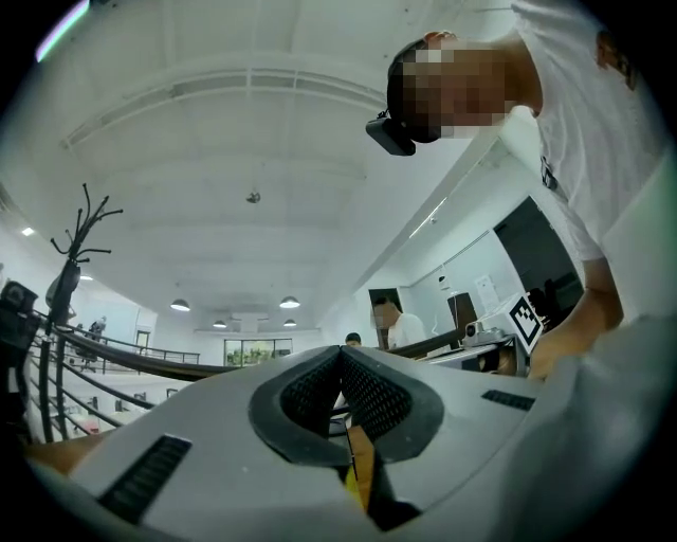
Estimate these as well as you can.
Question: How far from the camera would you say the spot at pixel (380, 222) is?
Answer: about 2.66 m

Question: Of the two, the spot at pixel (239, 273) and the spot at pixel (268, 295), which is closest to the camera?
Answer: the spot at pixel (239, 273)

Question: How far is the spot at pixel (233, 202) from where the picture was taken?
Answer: about 3.08 m

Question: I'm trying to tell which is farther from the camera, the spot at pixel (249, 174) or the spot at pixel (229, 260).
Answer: the spot at pixel (229, 260)

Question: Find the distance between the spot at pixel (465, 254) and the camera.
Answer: about 3.22 m

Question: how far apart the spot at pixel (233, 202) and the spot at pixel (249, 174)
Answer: about 0.85 m

